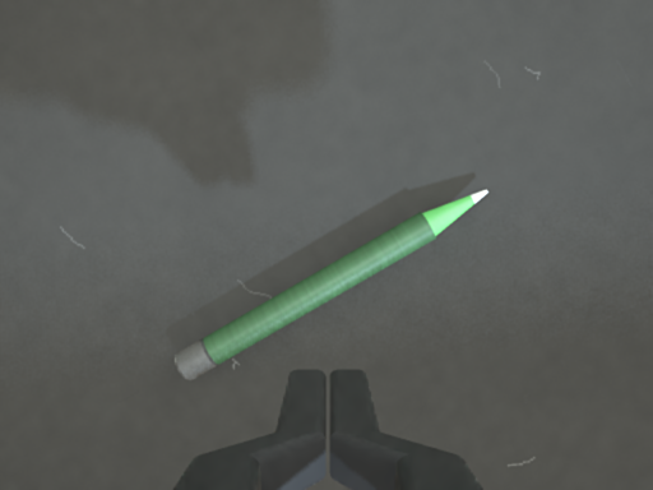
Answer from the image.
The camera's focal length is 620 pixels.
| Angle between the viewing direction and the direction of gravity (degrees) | 6 |
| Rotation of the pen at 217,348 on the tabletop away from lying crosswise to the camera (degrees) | 30 |
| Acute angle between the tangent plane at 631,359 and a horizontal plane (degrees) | 0 |
